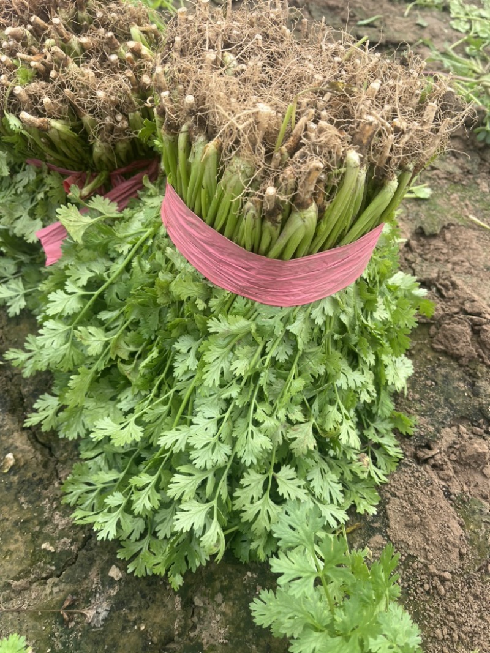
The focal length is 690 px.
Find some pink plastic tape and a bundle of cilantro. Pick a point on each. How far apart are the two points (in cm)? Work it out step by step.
Pink plastic tape: at (261, 268), depth ~ 46.5 cm
Bundle of cilantro: at (213, 392), depth ~ 50.6 cm
Difference in the image plane ~ 9.5 cm
Depth difference = 50.6 - 46.5 = 4.1 cm
Straight-line distance = sqrt(difference in the image plane**2 + depth difference**2) = sqrt(9.5**2 + 4.1**2) = 10.3 cm
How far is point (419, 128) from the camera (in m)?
0.45
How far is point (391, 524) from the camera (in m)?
0.56
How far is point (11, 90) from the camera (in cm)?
53.8
